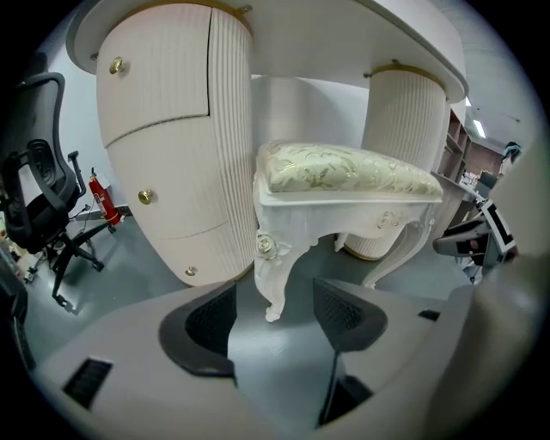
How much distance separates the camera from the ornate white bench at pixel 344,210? 12.0 centimetres.
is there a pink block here No.
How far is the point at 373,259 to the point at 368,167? 54.5 centimetres.
